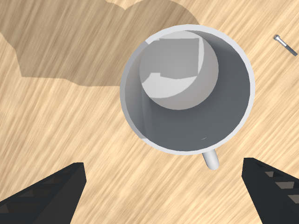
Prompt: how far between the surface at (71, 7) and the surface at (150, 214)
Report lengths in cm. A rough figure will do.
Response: 24cm

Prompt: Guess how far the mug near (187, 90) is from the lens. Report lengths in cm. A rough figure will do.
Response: 21cm

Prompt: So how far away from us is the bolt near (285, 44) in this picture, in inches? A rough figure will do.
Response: 7in

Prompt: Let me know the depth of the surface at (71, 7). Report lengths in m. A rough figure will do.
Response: 0.20m

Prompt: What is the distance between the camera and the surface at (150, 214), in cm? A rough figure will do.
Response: 27cm

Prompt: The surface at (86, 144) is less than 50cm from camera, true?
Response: yes

